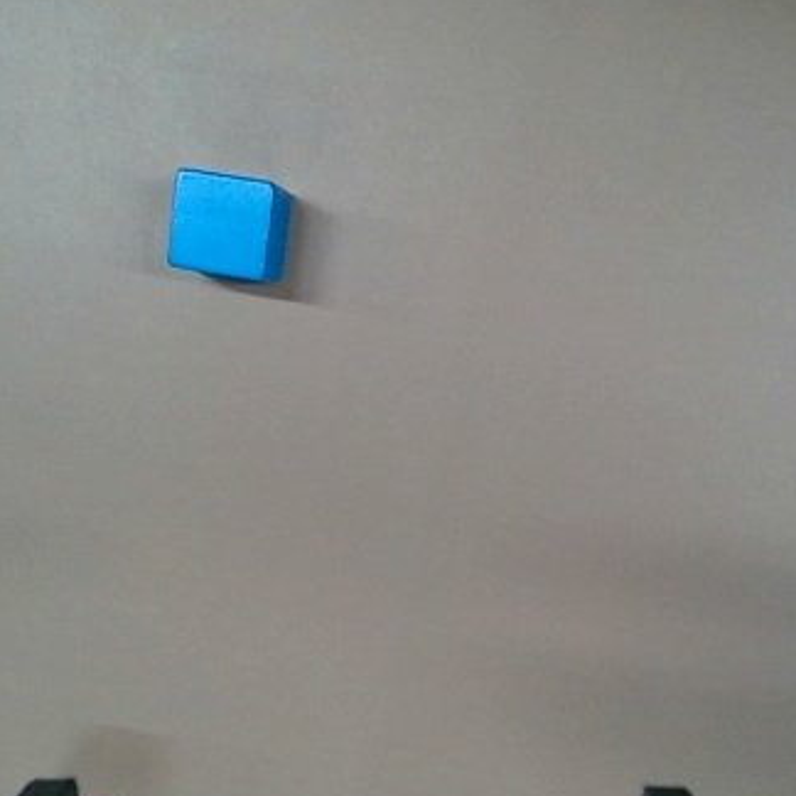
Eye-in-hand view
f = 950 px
check: width of the blue block at <227, 219> < 9.2 centimeters?
1) Yes
2) No
1
From the camera, how far is the blue block at <227, 219>?
1) 71 centimeters
2) 47 centimeters
2
